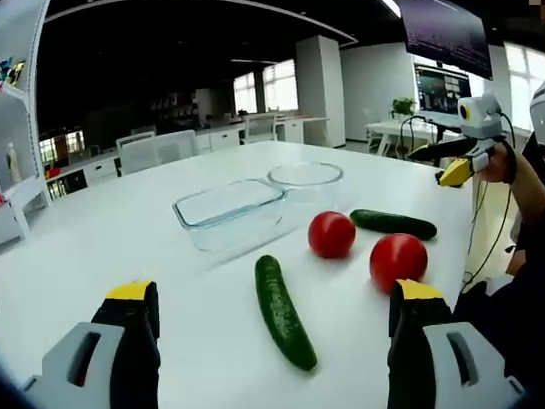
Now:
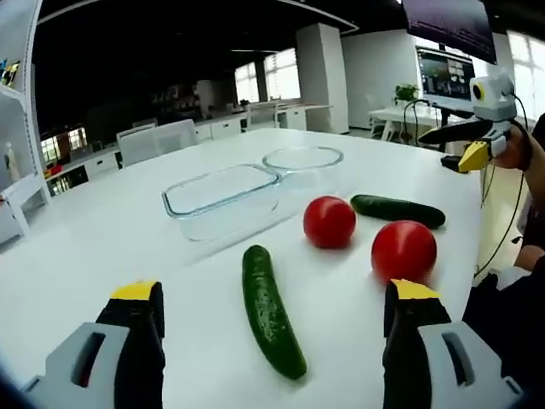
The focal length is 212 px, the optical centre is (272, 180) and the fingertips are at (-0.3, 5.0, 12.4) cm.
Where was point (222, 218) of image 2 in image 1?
[230, 230]
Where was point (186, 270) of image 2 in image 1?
[197, 277]
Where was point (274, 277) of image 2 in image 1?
[284, 283]
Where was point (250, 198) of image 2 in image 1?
[258, 212]
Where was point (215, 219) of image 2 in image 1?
[224, 231]
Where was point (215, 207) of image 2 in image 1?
[226, 220]
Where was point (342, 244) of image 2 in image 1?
[342, 254]
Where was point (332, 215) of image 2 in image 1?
[334, 229]
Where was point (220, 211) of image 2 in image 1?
[229, 224]
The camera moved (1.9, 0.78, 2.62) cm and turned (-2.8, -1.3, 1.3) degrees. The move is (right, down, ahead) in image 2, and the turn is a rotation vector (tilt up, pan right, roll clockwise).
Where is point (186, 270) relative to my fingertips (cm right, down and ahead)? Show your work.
Match in image 1: (197, 277)
Lens distortion: too large to triangulate
Depth ≈ 24.3 cm
Right of the camera ≈ -11.3 cm
Down from the camera ≈ 11.8 cm
From the fingertips = (right, down, depth) − fingertips = (-11.3, 11.8, 24.3) − (-0.3, 5.0, 12.4) = (-11.0, 6.8, 11.9) cm
Would closing now pinch that exact spot? no
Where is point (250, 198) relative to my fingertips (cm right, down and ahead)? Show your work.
Match in image 1: (258, 212)
Lens distortion: small
With the camera's turn undone = (258, 212) rotated by (2.8, 1.3, -1.3) degrees = (264, 202)
Parallax in x = 264 − 250 = 14 px
Pixels from centre = 264 − 272 = -8 px
Depth = (focal length × move right − pixels from centre × move ahead) ÷ parallax = (212 × 1.9 − (-8) × 2.62) ÷ 14 = (402.8 − (-20.96)) ÷ 14 = 423.76 ÷ 14 = 30.3 cm
Right of the camera = (x − centre x) × depth ÷ focal length = (250 − 272) × 30.3 ÷ 212 = -3.1 cm
Down from the camera = (y − centre y) × depth ÷ focal length = (198 − 180) × 30.3 ÷ 212 = 2.6 cm
From the fingertips = (right, down, depth) − fingertips = (-3.1, 2.6, 30.3) − (-0.3, 5.0, 12.4) = (-2.8, -2.4, 17.9) cm
Would closing now pinch that exact spot? no
